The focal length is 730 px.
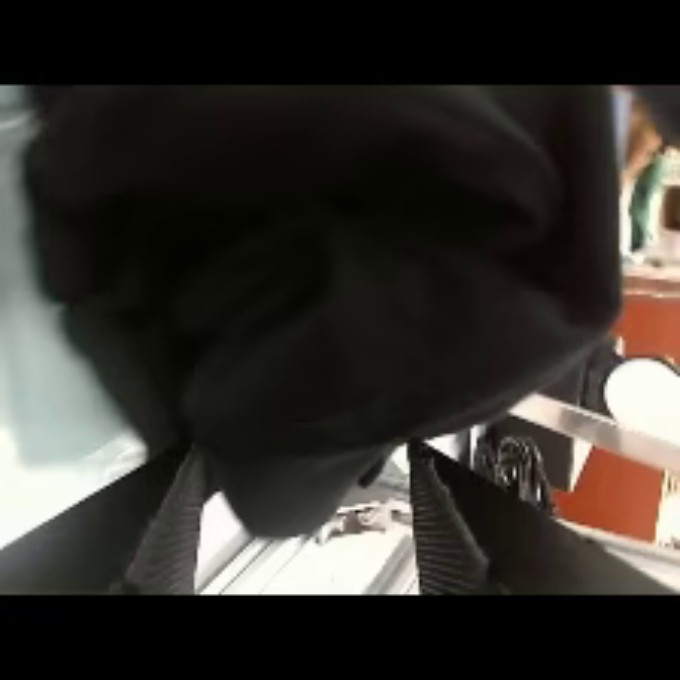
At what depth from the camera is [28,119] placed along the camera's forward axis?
7.42 inches

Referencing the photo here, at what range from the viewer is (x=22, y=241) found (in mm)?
195

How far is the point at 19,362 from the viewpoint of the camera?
20.1cm

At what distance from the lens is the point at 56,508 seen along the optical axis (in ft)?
0.72

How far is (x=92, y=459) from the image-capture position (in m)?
0.23

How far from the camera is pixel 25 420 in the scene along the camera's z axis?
20.6 centimetres

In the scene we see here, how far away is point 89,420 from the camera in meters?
0.23

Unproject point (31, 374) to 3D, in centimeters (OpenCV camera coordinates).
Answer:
(-8.0, 0.7, 20.5)

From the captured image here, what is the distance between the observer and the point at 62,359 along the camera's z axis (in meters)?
0.21

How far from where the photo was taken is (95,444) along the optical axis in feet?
0.75
